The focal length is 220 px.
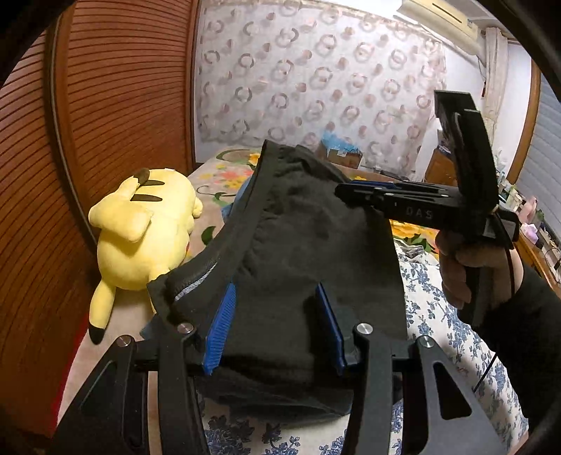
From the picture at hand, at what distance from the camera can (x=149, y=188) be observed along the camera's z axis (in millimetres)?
477

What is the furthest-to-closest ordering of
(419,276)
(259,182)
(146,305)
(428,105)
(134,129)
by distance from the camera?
1. (428,105)
2. (134,129)
3. (146,305)
4. (419,276)
5. (259,182)

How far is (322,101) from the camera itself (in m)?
1.558

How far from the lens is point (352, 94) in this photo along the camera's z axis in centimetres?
146.5

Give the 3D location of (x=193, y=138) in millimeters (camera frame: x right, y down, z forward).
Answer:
(-432, -515, 1017)

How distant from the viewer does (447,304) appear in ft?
0.851

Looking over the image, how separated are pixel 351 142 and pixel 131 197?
1.829 metres

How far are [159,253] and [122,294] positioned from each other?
178 mm

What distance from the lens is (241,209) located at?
0.499ft

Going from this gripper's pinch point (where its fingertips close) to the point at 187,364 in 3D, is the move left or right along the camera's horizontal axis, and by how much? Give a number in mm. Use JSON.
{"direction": "left", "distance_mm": 28}

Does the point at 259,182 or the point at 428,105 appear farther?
the point at 428,105

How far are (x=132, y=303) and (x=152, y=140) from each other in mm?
588

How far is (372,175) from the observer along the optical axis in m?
1.256

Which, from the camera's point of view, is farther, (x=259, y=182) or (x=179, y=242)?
(x=179, y=242)

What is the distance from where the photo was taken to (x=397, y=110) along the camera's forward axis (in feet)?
4.749

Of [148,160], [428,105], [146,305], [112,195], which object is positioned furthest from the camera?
[428,105]

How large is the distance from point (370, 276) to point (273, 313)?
6.8 cm

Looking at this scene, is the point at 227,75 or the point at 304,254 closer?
the point at 304,254

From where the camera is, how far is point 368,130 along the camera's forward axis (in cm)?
163.7

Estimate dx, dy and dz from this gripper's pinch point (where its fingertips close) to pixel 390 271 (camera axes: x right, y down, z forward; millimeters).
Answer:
(82, -9, 4)

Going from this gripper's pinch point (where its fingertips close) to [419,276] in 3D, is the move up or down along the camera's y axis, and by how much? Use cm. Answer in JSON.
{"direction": "down", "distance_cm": 3.5}

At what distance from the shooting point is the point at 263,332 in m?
0.097

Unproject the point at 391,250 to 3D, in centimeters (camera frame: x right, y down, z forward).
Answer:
(9.1, 1.2, 15.0)

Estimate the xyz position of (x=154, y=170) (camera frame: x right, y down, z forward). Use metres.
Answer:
(-0.342, -0.183, 0.527)

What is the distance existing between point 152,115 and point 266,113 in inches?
51.80

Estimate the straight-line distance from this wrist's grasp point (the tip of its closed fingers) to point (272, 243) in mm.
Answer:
30

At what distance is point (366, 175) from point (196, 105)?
1656 millimetres
